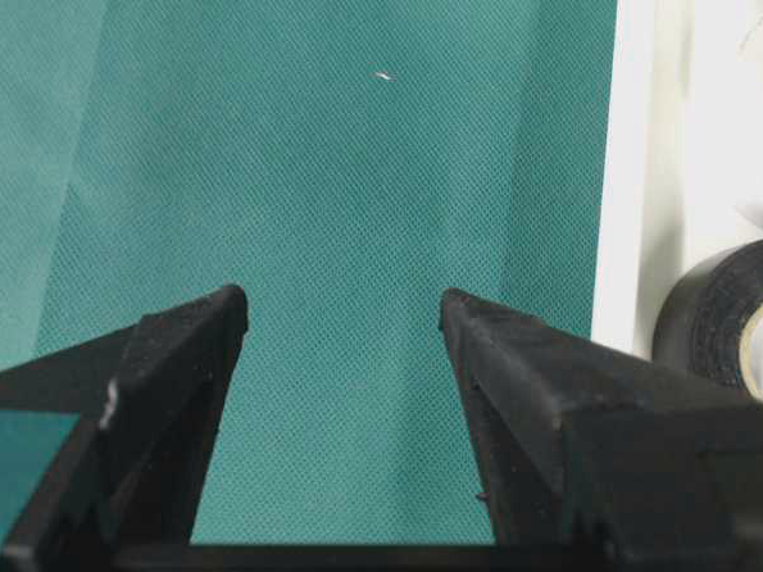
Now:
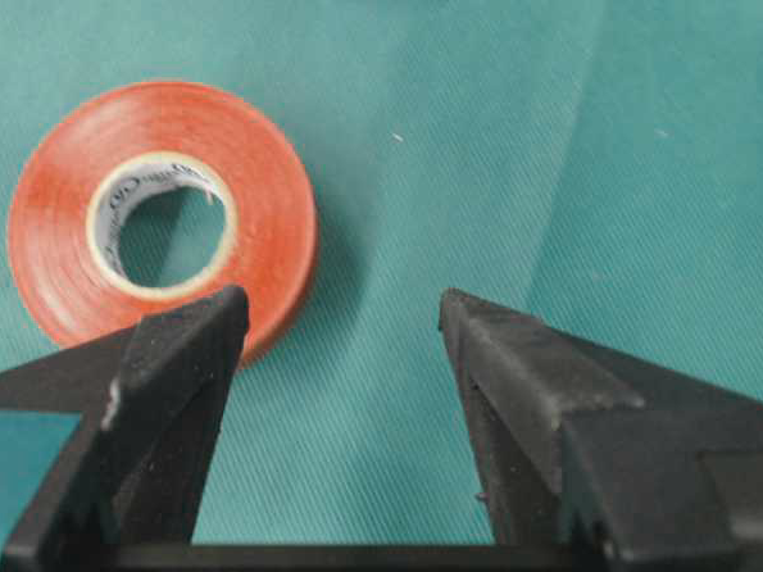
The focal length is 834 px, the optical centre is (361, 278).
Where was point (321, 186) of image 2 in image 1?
out of view
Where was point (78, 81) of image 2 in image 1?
out of view
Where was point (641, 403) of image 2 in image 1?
on the gripper
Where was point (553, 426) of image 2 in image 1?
on the gripper
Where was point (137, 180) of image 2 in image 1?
out of view
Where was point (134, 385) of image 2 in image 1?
on the gripper
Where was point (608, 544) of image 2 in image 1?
on the gripper
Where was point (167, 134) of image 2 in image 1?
out of view
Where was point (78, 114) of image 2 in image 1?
out of view
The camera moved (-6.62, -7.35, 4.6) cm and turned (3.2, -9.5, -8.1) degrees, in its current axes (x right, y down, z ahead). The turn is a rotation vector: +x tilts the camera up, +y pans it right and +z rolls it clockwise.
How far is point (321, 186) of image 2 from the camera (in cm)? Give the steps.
In image 1: out of view, so can't triangulate
Estimated depth ≈ 22.0 cm
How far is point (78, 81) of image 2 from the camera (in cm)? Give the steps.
In image 1: out of view, so can't triangulate
Estimated depth ≈ 22.6 cm
